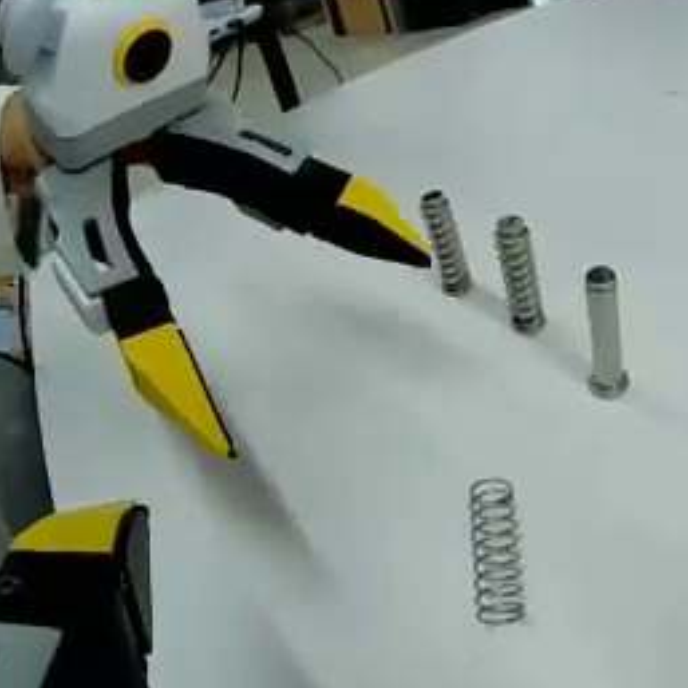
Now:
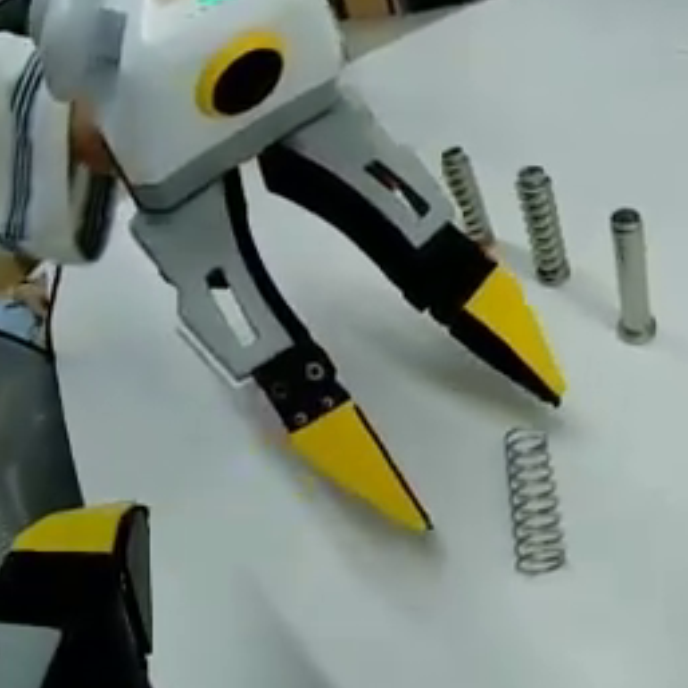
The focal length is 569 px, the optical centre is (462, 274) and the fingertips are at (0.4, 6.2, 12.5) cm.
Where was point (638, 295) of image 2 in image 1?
[610, 351]
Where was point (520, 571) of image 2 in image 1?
[481, 621]
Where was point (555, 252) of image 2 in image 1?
[530, 302]
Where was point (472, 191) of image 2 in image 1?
[451, 235]
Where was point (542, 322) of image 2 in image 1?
[514, 372]
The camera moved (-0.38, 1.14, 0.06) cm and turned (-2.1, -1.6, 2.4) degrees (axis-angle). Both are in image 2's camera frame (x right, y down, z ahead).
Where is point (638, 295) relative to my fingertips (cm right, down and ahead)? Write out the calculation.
Same point in image 1: (610, 351)
Lens distortion: small
Corrected for the turn = (610, 351) rotated by (2.1, 1.6, -2.4) degrees = (629, 324)
Disparity in y = 324 - 295 = 29 px
Pixels from centre = 324 - 274 = 50 px
Depth = (focal length * move down - pixels from centre * move ahead) / disparity = (569 * 1.14 - 50 * 0.06) / 29 = (648.66 - 3) / 29 = 645.66 / 29 = 22.3 cm
Right of the camera: about 7.1 cm
Down from the camera: about 0.9 cm
From the fingertips = (right, down, depth) - fingertips = (7.1, 0.9, 22.3) - (0.4, 6.2, 12.5) = (6.7, -5.3, 9.8) cm
Between the fingers? no
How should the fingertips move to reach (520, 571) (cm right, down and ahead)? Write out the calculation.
Same point in image 1: (481, 621)
Lens distortion: too large to triangulate
Estimated depth: about 16.5 cm
Right of the camera: about 1.9 cm
Down from the camera: about 9.6 cm
From the fingertips = (right, down, depth) - fingertips = (1.9, 9.6, 16.5) - (0.4, 6.2, 12.5) = (1.5, 3.4, 4.0) cm
Between the fingers? no
